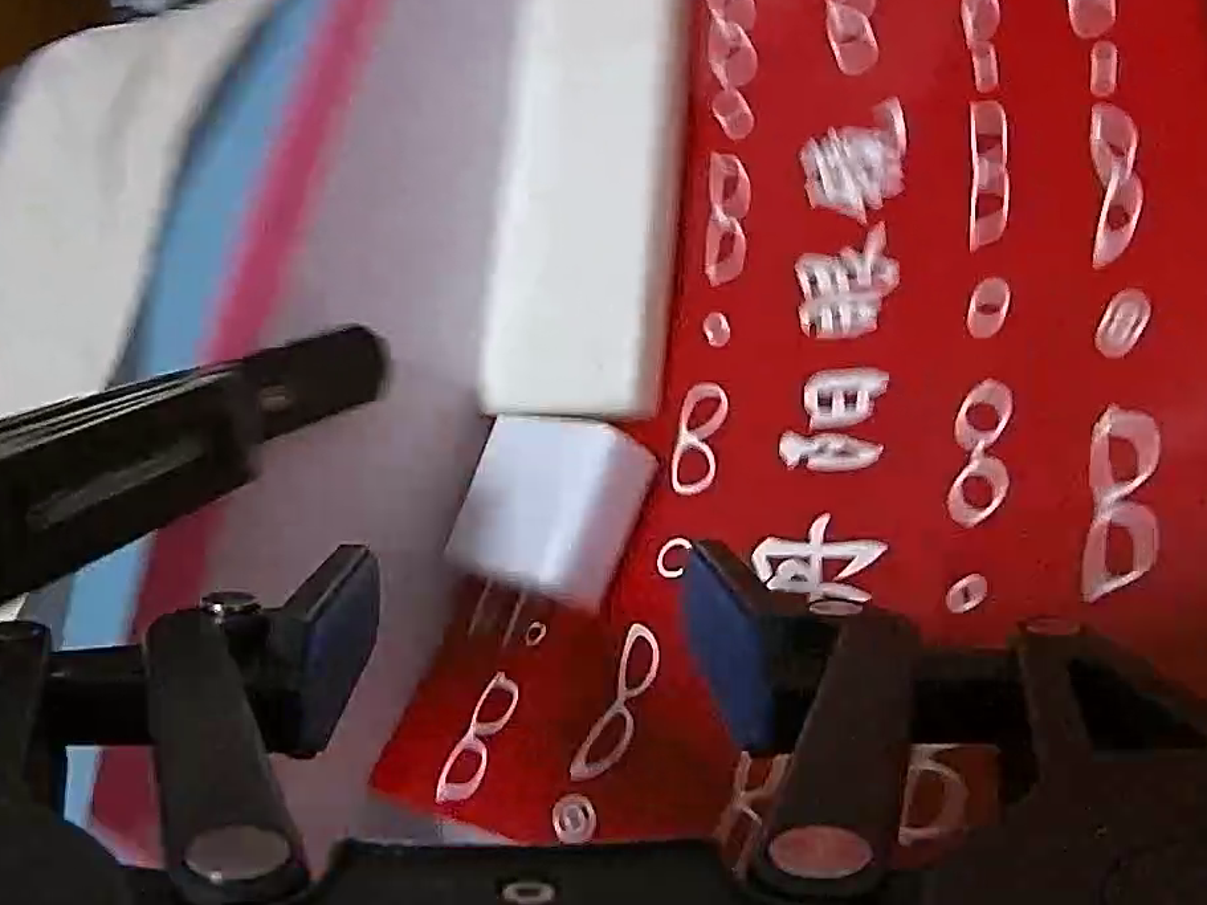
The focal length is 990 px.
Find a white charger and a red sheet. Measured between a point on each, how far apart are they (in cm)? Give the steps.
White charger: pixel (549, 505), depth: about 22.3 cm
Red sheet: pixel (966, 248), depth: about 20.6 cm
Offset in the image plane: about 11.0 cm
Depth offset = 22.3 - 20.6 = 1.7 cm
Straight-line distance = sqrt(offset in the image plane^2 + depth offset^2) = sqrt(11.0^2 + 1.7^2) = 11.1 cm
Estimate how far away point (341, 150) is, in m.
0.24
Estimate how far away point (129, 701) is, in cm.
8.5
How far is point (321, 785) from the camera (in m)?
0.21
